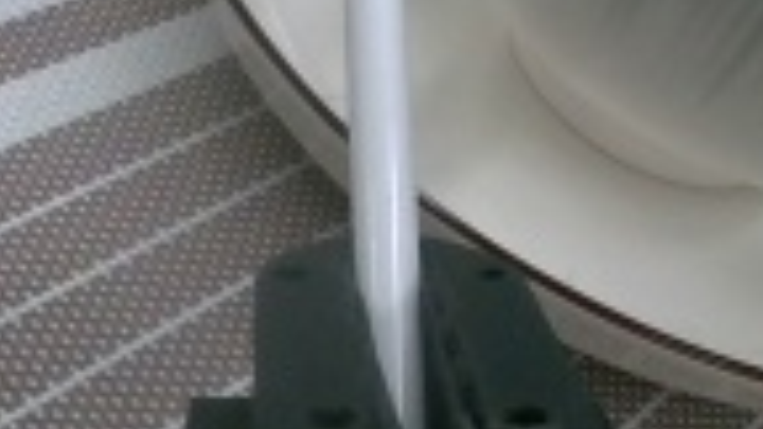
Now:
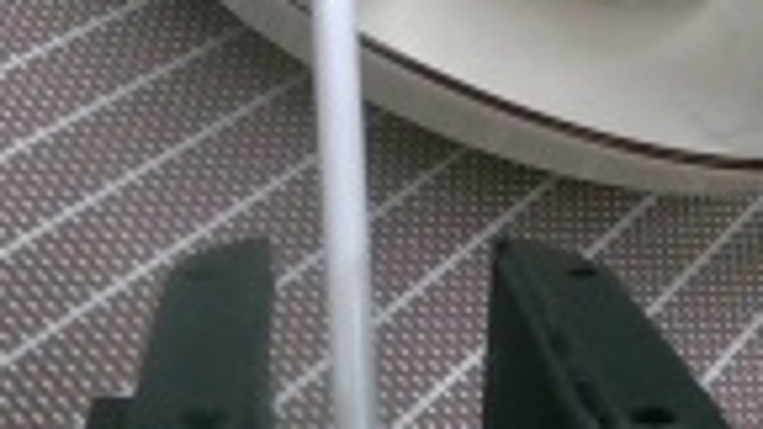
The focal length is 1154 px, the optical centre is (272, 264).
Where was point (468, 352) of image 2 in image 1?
out of view
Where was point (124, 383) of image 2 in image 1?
out of view
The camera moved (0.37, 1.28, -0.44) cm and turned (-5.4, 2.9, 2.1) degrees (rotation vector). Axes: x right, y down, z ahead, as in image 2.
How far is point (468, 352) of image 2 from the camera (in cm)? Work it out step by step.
Match in image 1: out of view, so can't triangulate
Depth by eye: about 16.3 cm
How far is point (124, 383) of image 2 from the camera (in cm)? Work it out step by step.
Match in image 1: out of view, so can't triangulate
Depth by eye: about 14.6 cm
